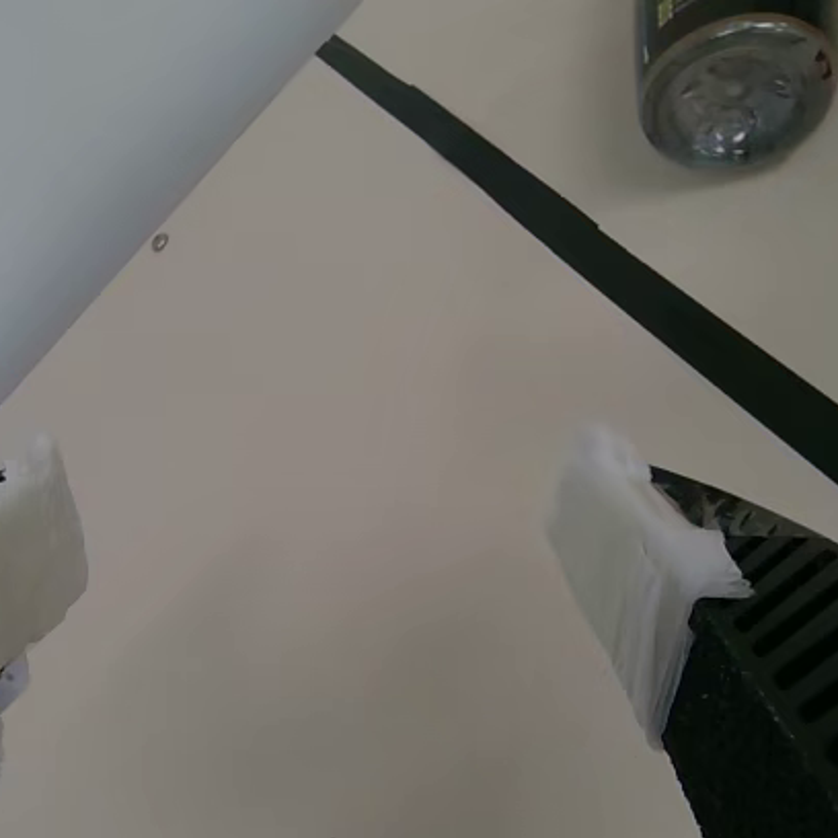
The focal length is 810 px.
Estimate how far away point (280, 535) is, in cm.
37.2
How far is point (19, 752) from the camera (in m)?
0.42
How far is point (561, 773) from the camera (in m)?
0.26
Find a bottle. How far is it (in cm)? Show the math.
Position in the image: (736, 72)
Opposite edges: (639, 84), (834, 84)
Apparent span = 834 - 639 = 195 px
Real span ≈ 6.2 cm
Distance = focal length × real span / apparent span = 810 × 6.2 / 195 = 25.8 cm
